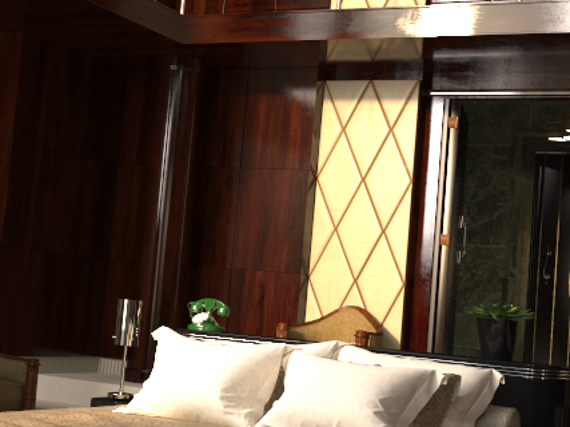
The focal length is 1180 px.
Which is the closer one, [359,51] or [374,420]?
[374,420]

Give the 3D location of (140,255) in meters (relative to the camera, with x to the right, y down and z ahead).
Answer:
(-0.85, 0.25, 6.93)

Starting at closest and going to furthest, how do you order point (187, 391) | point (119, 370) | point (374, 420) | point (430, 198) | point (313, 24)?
point (374, 420)
point (187, 391)
point (313, 24)
point (430, 198)
point (119, 370)

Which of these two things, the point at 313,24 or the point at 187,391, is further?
the point at 313,24

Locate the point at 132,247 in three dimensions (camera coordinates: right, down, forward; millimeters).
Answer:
(-953, 212, 7393)

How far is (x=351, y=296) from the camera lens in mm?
6817

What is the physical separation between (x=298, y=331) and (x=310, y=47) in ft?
5.16

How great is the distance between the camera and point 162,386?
387cm

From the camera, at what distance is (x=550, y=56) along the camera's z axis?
620 centimetres

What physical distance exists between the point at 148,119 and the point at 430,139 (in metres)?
1.81

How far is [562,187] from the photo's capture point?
8292mm

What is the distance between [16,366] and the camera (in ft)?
19.6

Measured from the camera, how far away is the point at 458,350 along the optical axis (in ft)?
26.8

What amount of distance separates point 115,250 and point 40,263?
0.70 meters

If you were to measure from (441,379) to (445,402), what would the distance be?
0.49ft

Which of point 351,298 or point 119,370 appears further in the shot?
point 119,370

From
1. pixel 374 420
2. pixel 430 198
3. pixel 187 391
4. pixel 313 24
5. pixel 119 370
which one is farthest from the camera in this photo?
pixel 119 370

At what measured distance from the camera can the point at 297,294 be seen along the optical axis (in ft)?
22.5

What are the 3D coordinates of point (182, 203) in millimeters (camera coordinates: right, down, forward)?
(-603, -59, 6927)

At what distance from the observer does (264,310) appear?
6949 mm

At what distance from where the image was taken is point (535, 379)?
4088 mm

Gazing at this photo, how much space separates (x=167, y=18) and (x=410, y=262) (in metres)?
1.94

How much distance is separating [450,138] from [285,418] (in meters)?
3.51
